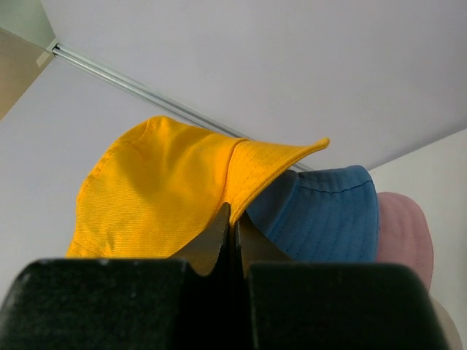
If some code reports x(the yellow hat @ (157, 186)) > x(the blue brim @ (318, 215)) for this photo, which way across the image, left or right, does its x-axis run? Left.
If a cursor that belongs on the blue brim @ (318, 215) sat on the pink hat @ (404, 240) instead, which way would it be off, left or right? Right.
If the image were flipped only top to bottom, which side of the yellow hat @ (157, 186) would the pink hat @ (404, 240) be on, right or left? Right.
